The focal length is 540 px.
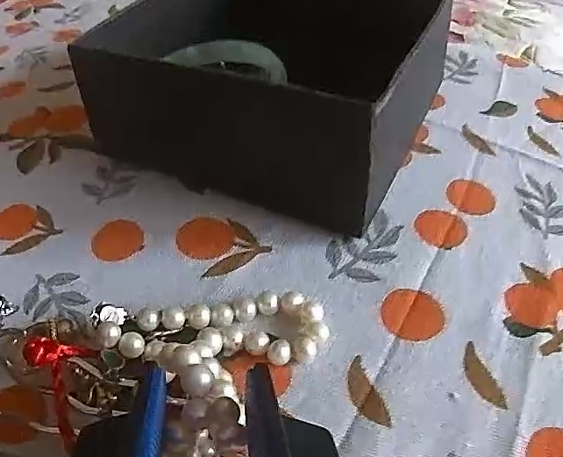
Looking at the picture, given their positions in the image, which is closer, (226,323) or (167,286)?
(226,323)

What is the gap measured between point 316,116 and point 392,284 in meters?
0.062

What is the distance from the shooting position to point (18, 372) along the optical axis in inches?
6.07

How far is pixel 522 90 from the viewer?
27.2cm

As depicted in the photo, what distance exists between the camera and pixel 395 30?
0.249 meters

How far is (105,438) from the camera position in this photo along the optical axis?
89mm

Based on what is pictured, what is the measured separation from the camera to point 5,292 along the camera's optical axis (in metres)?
0.178

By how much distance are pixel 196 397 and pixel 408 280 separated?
0.299ft

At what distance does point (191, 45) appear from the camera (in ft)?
0.864

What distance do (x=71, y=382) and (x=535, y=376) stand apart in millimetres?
142

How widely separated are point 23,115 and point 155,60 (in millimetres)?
126

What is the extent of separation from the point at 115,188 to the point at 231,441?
0.133 meters

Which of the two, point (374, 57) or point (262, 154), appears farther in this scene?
point (374, 57)

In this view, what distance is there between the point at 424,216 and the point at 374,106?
66 millimetres

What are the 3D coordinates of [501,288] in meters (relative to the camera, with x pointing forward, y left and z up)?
(0.179, -0.078, -0.020)

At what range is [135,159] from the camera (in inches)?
8.79

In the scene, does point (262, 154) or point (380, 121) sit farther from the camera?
point (262, 154)

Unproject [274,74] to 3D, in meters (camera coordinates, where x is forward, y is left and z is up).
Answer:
(0.224, 0.002, 0.065)

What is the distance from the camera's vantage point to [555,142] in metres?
0.240

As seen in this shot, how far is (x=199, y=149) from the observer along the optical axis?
200 mm

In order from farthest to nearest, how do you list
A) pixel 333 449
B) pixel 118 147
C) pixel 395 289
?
pixel 118 147 → pixel 395 289 → pixel 333 449

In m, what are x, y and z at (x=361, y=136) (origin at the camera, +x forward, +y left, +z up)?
(0.161, -0.025, 0.028)

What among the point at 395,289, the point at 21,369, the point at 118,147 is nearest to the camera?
the point at 21,369
